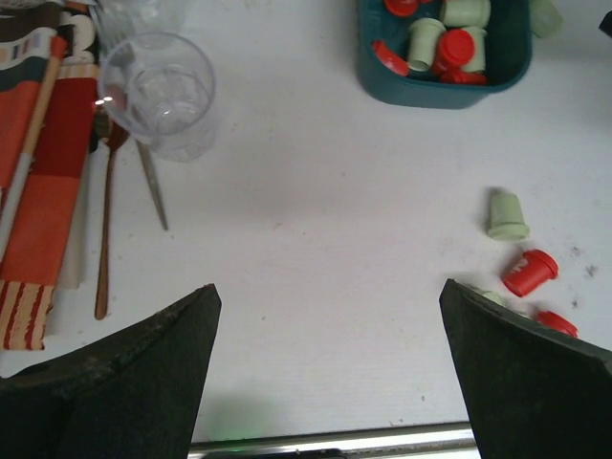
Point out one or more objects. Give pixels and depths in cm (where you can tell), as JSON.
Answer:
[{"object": "spoon", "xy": [103, 229], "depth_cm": 34.1}, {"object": "clear glass", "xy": [158, 96]}, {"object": "striped cloth", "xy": [38, 191], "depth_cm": 31.6}, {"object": "basket", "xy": [445, 93], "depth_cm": 34.7}]

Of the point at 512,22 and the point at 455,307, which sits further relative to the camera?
the point at 512,22

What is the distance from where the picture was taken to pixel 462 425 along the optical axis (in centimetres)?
35.7

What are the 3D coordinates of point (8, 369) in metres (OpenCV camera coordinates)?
(-0.257, 0.119, 0.319)

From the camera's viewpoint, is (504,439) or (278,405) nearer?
(504,439)

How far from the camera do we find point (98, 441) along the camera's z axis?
0.070 meters

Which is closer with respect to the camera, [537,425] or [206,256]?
[537,425]

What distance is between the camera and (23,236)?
0.309 m

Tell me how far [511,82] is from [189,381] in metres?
0.367

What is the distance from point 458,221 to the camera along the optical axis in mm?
384

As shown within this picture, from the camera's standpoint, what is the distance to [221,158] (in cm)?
36.5

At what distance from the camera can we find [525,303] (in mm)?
380

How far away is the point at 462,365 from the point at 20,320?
33.5 centimetres

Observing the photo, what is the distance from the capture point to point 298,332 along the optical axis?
35.2cm

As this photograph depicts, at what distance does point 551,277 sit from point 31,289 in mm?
465

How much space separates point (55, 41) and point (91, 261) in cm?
20.1

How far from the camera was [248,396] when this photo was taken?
0.338 metres

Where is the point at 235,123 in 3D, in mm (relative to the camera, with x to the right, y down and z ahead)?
(-71, -106, 371)
